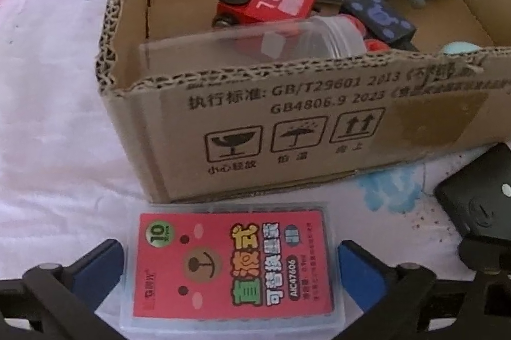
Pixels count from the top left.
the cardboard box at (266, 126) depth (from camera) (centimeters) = 12.7
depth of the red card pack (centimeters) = 14.5
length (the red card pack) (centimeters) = 7.9
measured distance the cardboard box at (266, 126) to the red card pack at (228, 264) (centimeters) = 5.8
